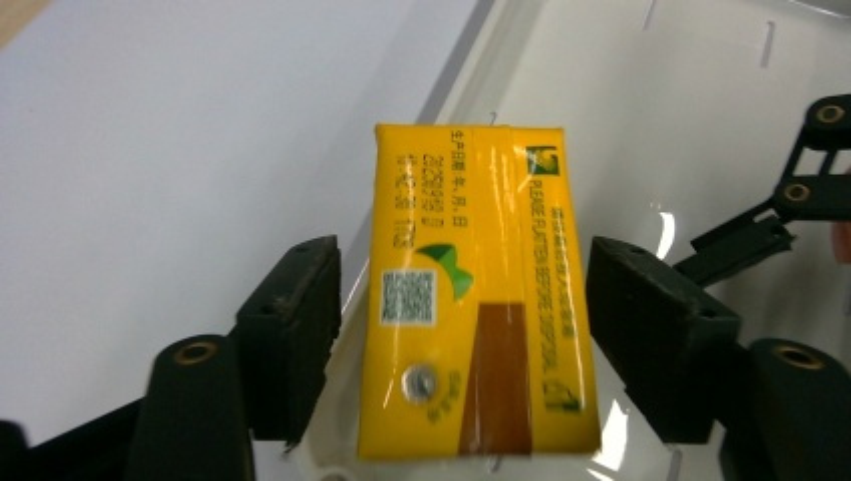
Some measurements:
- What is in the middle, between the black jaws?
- A yellow drink carton
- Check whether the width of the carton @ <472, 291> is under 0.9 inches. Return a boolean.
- false
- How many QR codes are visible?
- One
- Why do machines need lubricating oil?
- Oil reduces friction and wear between moving parts.
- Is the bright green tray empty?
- The tray is white, not green, and it isn't empty
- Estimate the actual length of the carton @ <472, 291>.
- 2.8 inches
